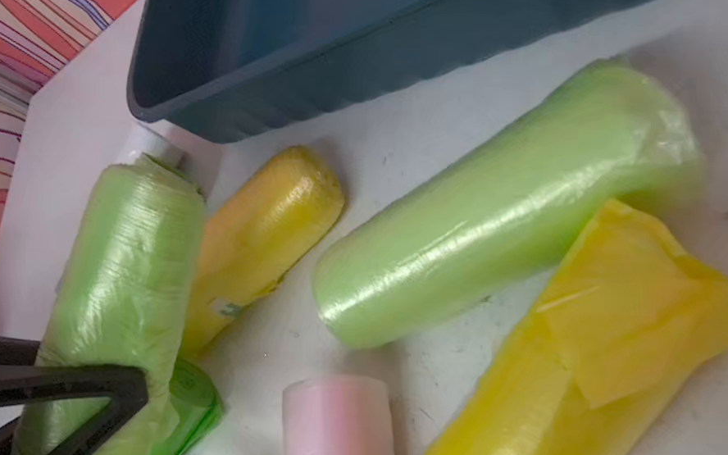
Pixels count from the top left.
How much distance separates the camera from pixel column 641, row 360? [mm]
168 mm
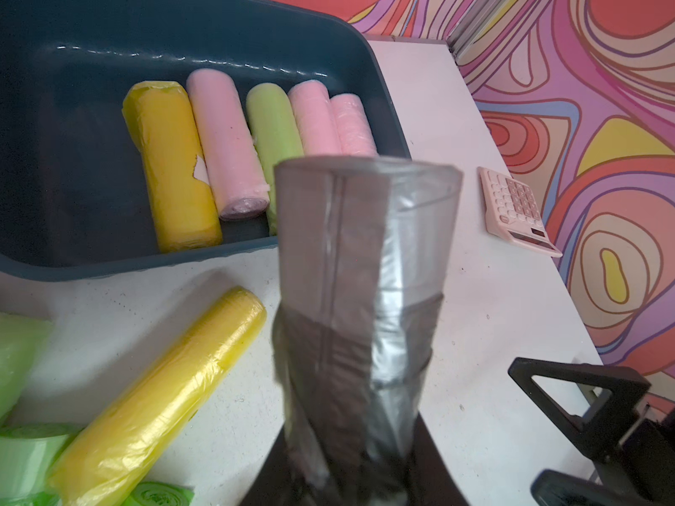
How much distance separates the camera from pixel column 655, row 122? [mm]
387 mm
